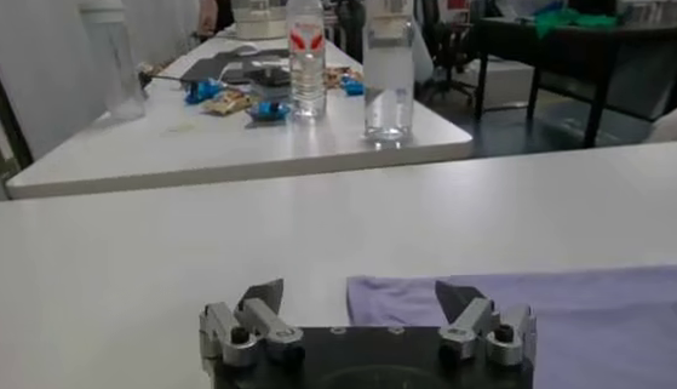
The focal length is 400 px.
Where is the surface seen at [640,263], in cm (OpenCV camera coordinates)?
(22.4, 5.1, 29.6)

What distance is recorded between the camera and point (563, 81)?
2.743 meters

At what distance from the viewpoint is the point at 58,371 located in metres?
0.230

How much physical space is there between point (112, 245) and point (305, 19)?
442 mm

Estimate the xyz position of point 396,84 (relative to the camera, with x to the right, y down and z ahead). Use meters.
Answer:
(0.076, -0.144, 0.523)

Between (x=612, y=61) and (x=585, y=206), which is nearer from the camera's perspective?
(x=585, y=206)

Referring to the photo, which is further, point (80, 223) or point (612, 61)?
point (612, 61)

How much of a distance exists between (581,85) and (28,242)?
290.3 cm

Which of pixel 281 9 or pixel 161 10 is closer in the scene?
pixel 281 9

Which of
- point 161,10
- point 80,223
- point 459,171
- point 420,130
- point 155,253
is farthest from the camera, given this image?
point 161,10

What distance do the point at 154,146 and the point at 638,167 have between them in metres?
0.619

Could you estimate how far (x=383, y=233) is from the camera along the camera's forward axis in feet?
1.140

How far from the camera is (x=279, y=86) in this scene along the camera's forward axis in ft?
2.580

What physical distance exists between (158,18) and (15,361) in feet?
12.841

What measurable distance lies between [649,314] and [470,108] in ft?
11.578

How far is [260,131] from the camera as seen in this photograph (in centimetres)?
61.1

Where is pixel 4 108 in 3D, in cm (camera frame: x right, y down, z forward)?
(-126.7, -32.5, 148.5)

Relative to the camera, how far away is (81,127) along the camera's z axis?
6.861 ft

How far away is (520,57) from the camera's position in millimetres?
2527

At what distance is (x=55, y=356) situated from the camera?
240 mm

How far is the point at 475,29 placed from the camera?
9.462 ft

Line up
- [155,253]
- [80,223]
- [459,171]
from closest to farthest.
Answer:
1. [155,253]
2. [80,223]
3. [459,171]

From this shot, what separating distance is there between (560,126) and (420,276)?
3250 mm
